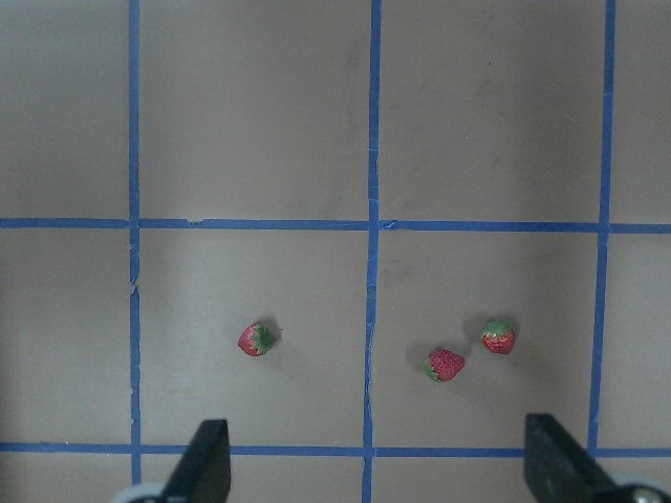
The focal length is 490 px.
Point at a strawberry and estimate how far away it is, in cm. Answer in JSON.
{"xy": [444, 364], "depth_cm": 47.7}
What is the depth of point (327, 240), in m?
0.50
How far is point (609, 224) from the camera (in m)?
0.49
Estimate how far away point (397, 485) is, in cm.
51.5
